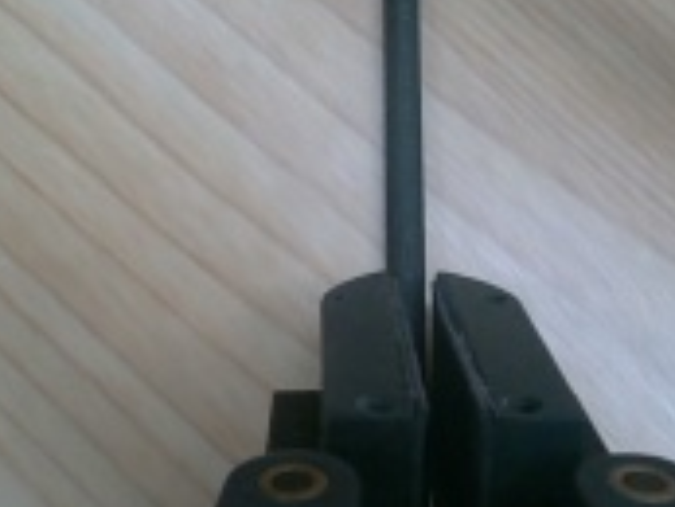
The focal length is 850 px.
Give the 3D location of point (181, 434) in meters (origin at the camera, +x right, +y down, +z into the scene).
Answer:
(-0.021, 0.024, 0.112)

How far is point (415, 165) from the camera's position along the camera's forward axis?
0.118 meters

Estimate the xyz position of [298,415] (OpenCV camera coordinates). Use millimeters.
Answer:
(-4, 16, 83)

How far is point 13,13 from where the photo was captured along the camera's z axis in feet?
0.410

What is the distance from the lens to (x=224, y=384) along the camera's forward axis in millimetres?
113

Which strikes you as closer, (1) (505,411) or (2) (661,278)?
(1) (505,411)

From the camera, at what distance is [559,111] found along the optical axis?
0.391 ft

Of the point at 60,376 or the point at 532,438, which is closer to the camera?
the point at 532,438

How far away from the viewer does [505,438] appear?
71 millimetres

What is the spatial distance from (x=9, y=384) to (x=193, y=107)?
4.6 centimetres

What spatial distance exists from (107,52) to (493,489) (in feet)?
0.279

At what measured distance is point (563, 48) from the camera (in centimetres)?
12.1

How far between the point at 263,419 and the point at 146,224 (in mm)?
31

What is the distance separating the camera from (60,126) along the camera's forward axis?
4.77 inches

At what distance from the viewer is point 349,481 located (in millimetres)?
68

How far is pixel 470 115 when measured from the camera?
0.392 ft

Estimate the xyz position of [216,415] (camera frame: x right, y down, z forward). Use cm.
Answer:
(-1.6, 2.2, 11.2)

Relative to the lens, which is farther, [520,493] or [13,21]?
[13,21]

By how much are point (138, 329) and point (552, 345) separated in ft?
0.182

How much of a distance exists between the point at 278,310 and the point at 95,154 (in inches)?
1.35
